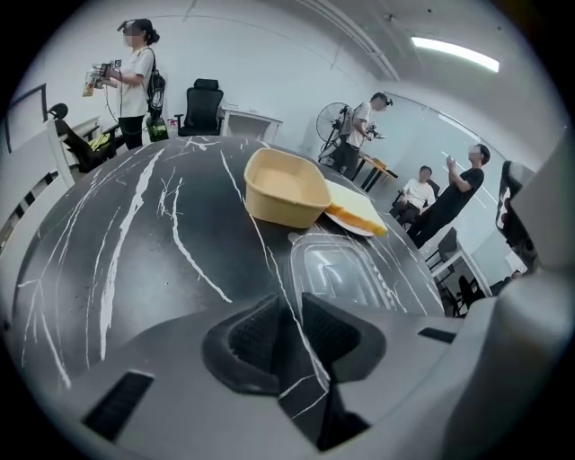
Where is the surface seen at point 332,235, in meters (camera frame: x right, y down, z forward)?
(0.066, 0.009, 0.191)

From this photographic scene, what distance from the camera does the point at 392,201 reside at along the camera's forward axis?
230.3 centimetres

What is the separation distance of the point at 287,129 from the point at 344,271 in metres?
2.829

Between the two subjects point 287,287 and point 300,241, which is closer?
point 287,287

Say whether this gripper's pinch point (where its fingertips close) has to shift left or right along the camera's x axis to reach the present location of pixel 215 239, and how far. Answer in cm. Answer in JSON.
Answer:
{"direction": "left", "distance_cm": 8.1}

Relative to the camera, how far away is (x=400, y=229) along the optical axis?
316mm

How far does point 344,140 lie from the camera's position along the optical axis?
1.550 meters

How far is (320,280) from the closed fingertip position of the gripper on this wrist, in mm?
36

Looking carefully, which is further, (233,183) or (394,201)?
(394,201)

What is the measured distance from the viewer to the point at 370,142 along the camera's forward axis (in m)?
2.404

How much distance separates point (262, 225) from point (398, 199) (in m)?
2.583

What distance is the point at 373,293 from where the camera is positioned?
141 mm

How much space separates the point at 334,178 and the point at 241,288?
1.316 ft

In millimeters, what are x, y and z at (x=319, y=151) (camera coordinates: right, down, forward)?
(741, -1802, 2834)

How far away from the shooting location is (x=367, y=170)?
251.6 centimetres

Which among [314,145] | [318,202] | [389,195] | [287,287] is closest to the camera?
[287,287]

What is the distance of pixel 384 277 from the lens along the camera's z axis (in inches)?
6.56

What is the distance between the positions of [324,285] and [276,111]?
271.8 cm

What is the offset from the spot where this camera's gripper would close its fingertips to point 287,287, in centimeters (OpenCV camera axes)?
(-0.7, 0.0, 1.0)

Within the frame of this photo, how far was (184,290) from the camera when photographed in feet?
0.285

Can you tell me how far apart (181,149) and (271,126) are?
2404 millimetres

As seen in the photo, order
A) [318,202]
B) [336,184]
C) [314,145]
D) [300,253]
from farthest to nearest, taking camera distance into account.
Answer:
[314,145] → [336,184] → [318,202] → [300,253]

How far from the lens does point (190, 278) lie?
0.095m

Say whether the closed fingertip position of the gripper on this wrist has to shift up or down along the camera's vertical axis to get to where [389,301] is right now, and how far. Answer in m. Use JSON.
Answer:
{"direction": "down", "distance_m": 0.040}

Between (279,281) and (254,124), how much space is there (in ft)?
8.594

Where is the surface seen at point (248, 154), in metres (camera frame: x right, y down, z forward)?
(-0.098, -0.191, 0.311)

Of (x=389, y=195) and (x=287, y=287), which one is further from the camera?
(x=389, y=195)
